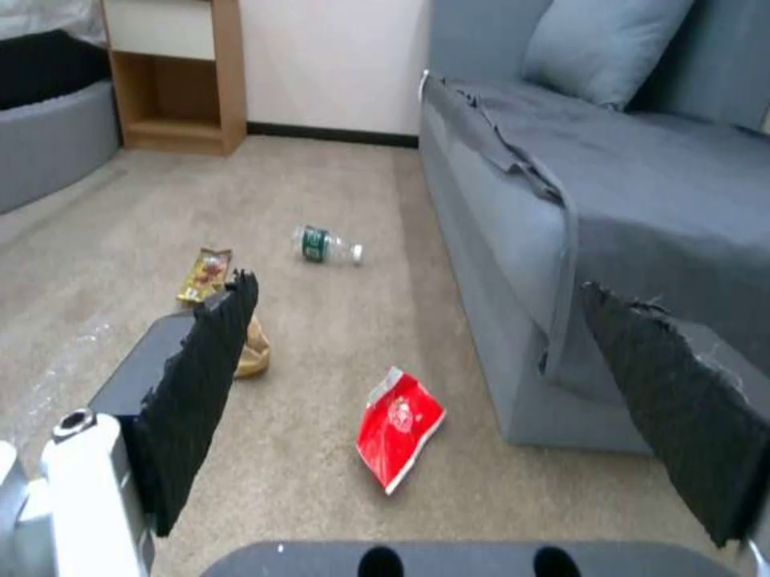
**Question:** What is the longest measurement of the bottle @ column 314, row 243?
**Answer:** Roughly 7.0 inches.

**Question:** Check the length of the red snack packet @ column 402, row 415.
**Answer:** Roughly 5.5 inches.

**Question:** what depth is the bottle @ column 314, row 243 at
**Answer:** Roughly 37.8 inches.

